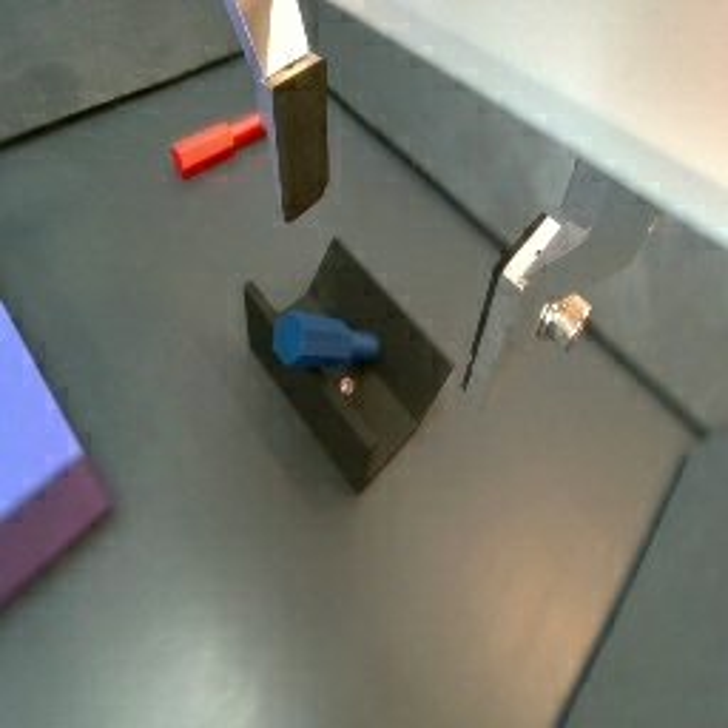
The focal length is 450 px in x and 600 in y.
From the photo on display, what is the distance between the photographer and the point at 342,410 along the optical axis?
26.2cm

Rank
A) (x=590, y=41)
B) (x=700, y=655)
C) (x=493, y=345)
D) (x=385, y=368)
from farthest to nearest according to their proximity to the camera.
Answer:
1. (x=385, y=368)
2. (x=700, y=655)
3. (x=493, y=345)
4. (x=590, y=41)

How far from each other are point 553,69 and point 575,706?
0.861 ft

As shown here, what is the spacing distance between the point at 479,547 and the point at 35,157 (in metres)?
0.451

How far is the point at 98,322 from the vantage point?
32.8 centimetres

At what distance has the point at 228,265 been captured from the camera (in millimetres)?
369

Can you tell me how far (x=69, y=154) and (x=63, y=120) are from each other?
0.043 meters

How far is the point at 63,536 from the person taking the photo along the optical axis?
0.244 meters

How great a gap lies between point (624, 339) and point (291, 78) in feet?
1.182

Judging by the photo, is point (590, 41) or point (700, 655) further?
point (700, 655)

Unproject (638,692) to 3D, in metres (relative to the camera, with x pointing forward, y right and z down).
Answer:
(0.234, 0.150, 0.129)

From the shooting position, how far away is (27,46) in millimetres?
399

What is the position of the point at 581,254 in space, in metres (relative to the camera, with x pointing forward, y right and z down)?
(0.093, 0.048, -0.018)

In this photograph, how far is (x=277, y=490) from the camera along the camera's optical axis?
28.5 cm

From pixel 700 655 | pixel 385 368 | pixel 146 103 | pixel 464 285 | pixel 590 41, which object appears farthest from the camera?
pixel 146 103

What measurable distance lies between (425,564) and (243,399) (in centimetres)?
14.8

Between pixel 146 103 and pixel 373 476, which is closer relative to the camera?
pixel 373 476

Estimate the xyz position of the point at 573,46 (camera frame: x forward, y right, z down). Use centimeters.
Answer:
(6.4, 3.2, -3.5)

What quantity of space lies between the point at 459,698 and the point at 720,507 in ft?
0.654

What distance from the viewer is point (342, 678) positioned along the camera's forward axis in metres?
0.241

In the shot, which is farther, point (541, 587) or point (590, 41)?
point (541, 587)

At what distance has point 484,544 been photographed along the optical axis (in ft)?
0.939

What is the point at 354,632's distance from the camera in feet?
0.827
